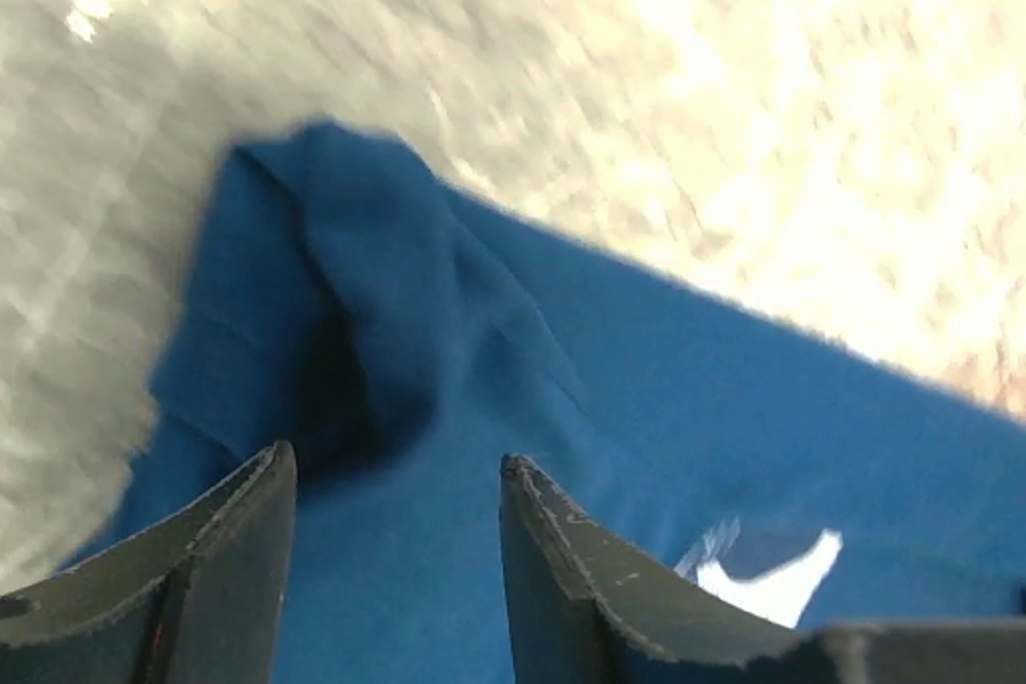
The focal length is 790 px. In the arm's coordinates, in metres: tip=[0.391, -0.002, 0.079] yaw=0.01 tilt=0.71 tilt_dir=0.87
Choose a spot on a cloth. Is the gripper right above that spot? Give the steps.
Cloth: at (379, 320)
Going straight down, the gripper lands at: (308, 386)
Offset right in the image ~ 0.014 m
Offset up in the image ~ 0.017 m
Image right, in the arm's axes = (cos(yaw), sin(yaw)) = (cos(0.01), sin(0.01)) = (1.000, 0.010)
Image up, in the arm's axes = (-sin(yaw), cos(yaw)) = (-0.010, 1.000)
Move = offset right * image right + offset up * image up = 0.014 * (1.000, 0.010) + 0.017 * (-0.010, 1.000) = (0.014, 0.017) m
Target = tip + move = (0.391, -0.002) + (0.014, 0.017) = (0.405, 0.015) m
Length of the move = sqrt(0.014**2 + 0.017**2) = 0.022 m
Lined up (within 0.02 m)? 0.022 >= 0.02, so no
